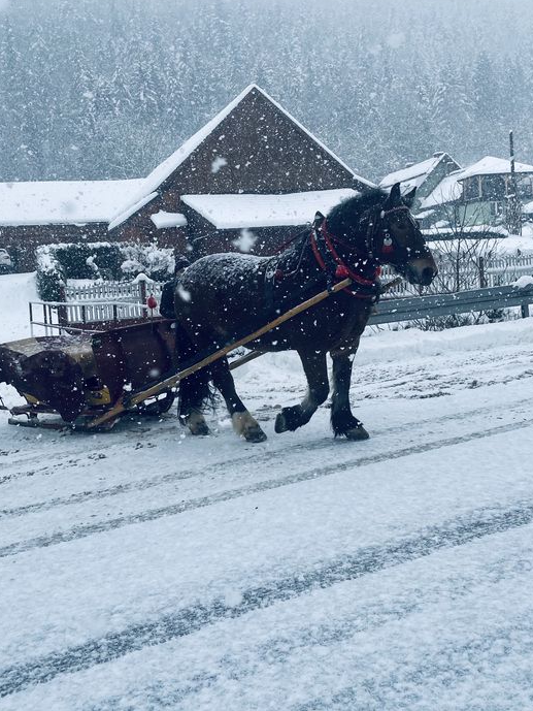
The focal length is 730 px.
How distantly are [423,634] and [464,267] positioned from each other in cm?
1685

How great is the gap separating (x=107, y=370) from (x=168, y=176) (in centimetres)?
2579

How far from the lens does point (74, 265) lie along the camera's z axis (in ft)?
92.2

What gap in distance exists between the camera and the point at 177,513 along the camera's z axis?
399 cm

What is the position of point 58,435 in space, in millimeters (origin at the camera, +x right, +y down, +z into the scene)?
(-1900, 730, 6629)

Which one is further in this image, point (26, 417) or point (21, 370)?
point (26, 417)

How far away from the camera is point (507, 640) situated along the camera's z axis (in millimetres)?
2421

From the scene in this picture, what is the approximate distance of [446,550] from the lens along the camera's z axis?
317cm

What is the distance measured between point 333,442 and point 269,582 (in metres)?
2.60

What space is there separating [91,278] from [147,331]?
74.2ft

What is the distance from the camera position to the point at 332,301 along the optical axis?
213 inches

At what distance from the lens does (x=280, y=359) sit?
34.1 feet

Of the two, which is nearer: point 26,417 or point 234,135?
point 26,417

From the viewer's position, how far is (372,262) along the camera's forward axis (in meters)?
5.25

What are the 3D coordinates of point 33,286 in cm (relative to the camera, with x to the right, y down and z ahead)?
(-981, -292, 3042)

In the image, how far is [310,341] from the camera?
18.0 feet

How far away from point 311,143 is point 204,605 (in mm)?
31353

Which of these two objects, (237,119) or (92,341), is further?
(237,119)

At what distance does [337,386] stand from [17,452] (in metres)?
2.68

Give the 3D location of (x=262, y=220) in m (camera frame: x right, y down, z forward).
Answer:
(-0.17, -5.38, 28.87)

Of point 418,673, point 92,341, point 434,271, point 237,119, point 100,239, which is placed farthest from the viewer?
point 100,239

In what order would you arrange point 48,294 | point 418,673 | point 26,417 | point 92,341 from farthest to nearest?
1. point 48,294
2. point 26,417
3. point 92,341
4. point 418,673

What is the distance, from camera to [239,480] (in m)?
4.57
